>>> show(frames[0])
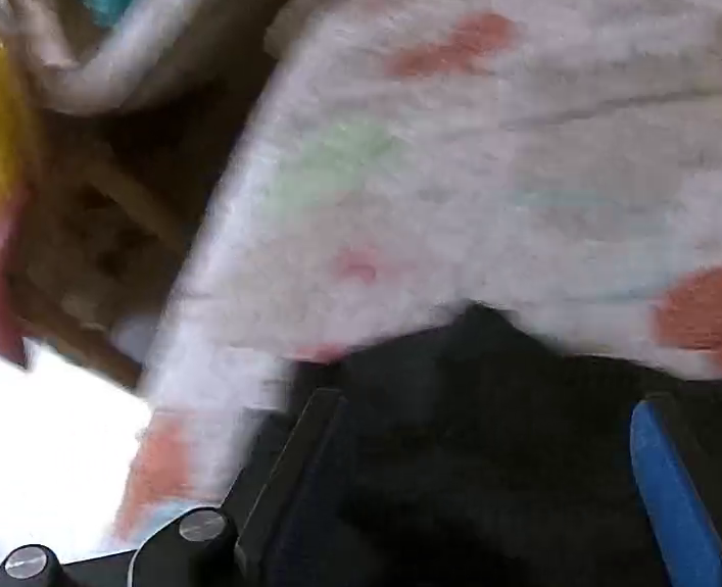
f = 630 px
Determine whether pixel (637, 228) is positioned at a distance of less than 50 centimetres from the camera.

Yes.

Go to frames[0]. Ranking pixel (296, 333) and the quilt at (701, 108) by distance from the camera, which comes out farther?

pixel (296, 333)

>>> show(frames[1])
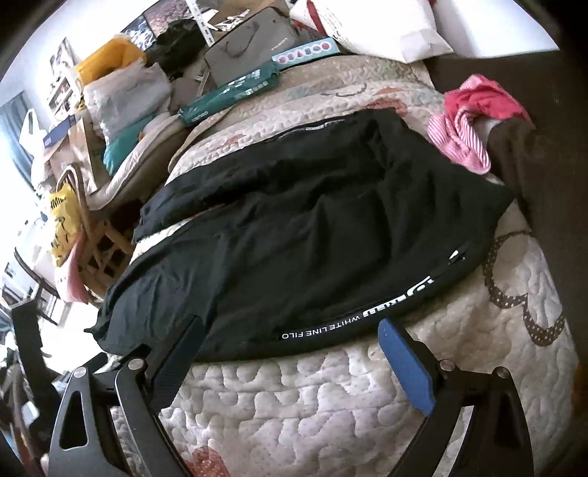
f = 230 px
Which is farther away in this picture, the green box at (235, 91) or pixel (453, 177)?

green box at (235, 91)

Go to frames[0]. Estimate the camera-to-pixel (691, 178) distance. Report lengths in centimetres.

25.3

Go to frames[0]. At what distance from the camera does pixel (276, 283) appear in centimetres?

37.5

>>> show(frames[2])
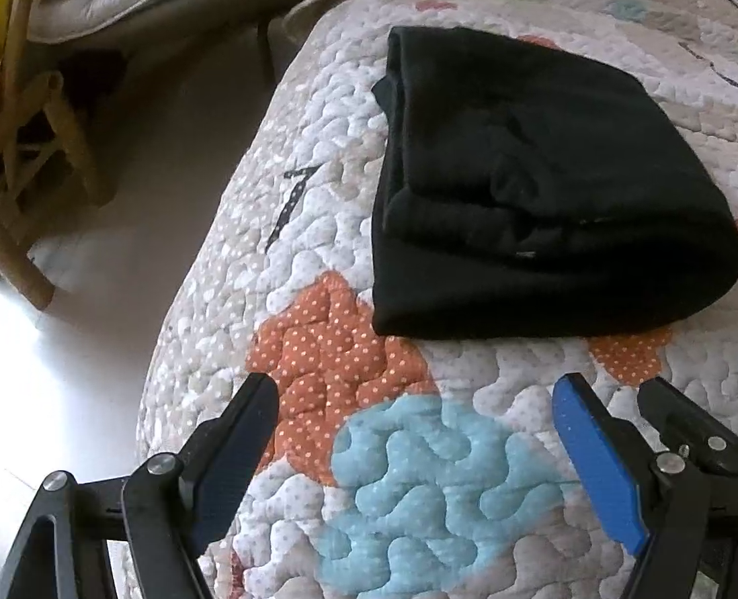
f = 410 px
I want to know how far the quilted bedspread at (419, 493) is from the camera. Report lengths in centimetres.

14.5

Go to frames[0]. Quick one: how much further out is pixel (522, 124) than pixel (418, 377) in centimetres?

7.2

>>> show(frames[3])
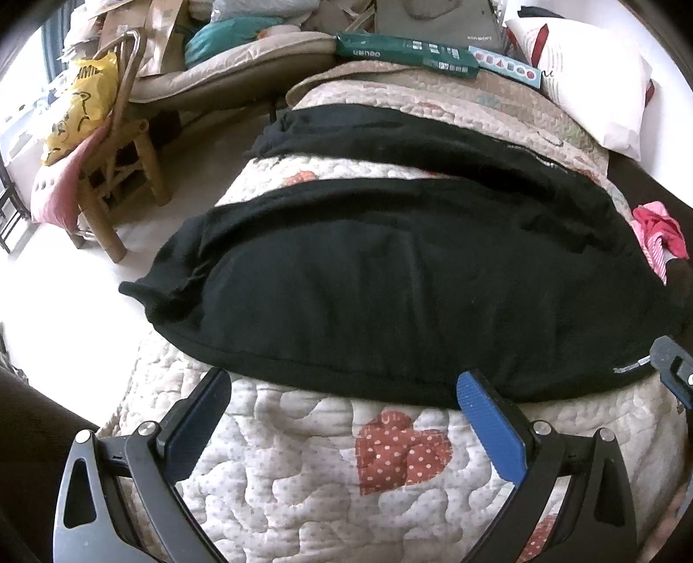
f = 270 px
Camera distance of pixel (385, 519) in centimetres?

8.2

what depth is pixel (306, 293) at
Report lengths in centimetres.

14.3

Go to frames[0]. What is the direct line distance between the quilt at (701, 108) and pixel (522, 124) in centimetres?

10.1

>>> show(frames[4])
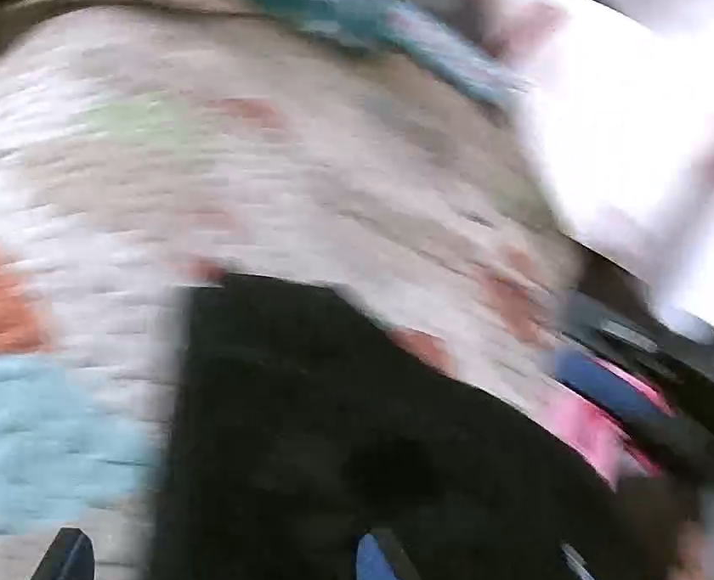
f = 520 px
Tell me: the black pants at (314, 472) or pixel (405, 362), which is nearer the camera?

black pants at (314, 472)

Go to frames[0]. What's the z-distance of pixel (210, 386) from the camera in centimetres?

36.6

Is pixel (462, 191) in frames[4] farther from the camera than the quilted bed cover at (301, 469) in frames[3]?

Yes.

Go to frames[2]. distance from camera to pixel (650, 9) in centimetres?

35.7

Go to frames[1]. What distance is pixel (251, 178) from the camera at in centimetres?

25.3

